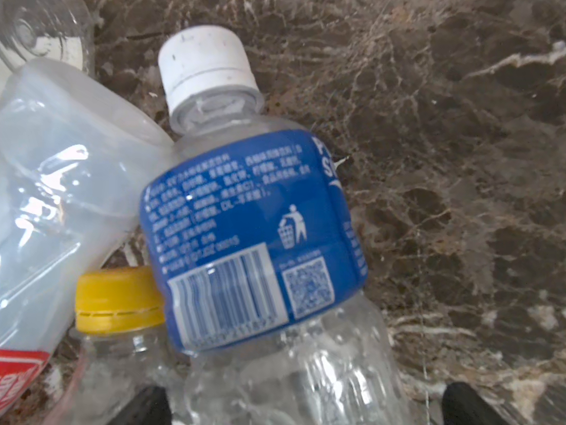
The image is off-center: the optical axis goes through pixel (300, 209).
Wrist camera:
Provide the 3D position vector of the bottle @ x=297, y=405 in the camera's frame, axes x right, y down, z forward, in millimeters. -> (-2, 47, 88)
